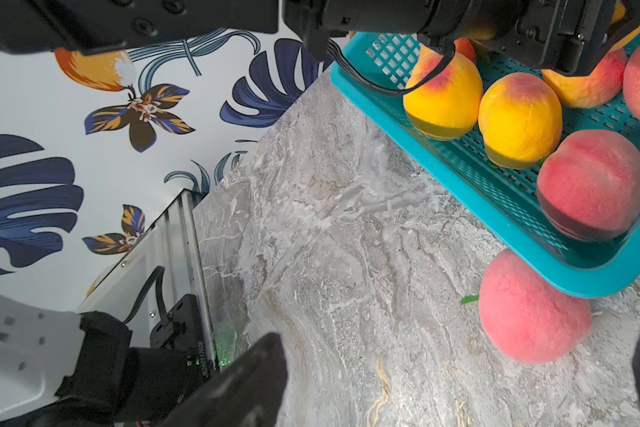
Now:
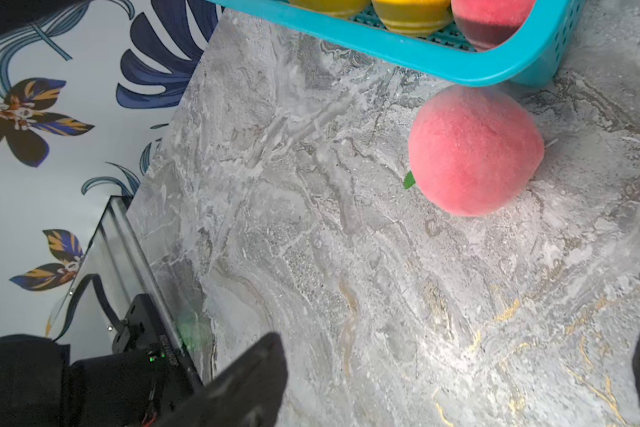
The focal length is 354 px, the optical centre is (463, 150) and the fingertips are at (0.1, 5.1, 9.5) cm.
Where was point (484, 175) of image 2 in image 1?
[542, 341]
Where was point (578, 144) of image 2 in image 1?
[619, 325]
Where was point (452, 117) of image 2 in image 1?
[527, 285]
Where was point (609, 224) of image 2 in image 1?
[633, 410]
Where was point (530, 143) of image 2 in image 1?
[583, 322]
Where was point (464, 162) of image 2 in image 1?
[529, 326]
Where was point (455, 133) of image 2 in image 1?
[528, 300]
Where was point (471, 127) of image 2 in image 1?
[541, 300]
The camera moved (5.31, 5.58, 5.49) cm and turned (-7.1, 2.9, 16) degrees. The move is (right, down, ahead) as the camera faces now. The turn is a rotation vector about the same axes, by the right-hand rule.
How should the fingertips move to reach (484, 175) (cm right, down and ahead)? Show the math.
In image 1: (542, 341)
Lens distortion: small, but non-square pixels can throw off triangulation
Depth by eye: about 18.4 cm
Right of the camera = (x - centre x) * depth / focal length = (484 - 463) * 18.4 / 354 = 1.1 cm
Down from the camera = (y - centre y) * depth / focal length = (175 - 150) * 18.4 / 354 = 1.3 cm
Offset = (right, down, depth) - fingertips = (1.1, 1.3, 18.4) - (0.1, 5.1, 9.5) = (1.0, -3.8, 8.9) cm
Between the fingers? no
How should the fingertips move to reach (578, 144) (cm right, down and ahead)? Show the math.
In image 1: (619, 325)
Lens distortion: small, but non-square pixels can throw off triangulation
Depth by eye: about 22.3 cm
Right of the camera = (x - centre x) * depth / focal length = (578 - 463) * 22.3 / 354 = 7.2 cm
Down from the camera = (y - centre y) * depth / focal length = (144 - 150) * 22.3 / 354 = -0.4 cm
Offset = (right, down, depth) - fingertips = (7.2, -0.4, 22.3) - (0.1, 5.1, 9.5) = (7.1, -5.5, 12.8) cm
Between the fingers? no
